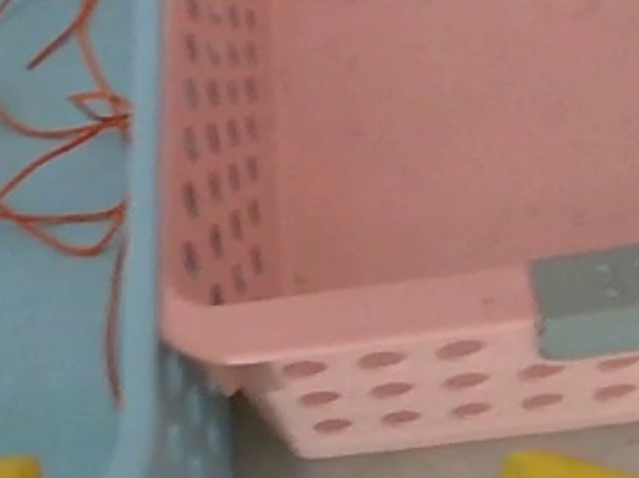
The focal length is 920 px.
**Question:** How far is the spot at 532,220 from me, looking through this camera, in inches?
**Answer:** It's 9.7in away.

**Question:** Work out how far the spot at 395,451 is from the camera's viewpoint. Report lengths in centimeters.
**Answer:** The depth is 21.9cm.

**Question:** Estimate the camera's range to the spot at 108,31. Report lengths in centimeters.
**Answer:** Looks like 32.0cm.

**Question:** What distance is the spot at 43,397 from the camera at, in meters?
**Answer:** About 0.243m.

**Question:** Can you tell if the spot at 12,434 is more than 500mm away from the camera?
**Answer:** nope

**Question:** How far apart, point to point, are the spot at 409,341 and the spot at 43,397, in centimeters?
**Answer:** About 13.3cm, straight-line.

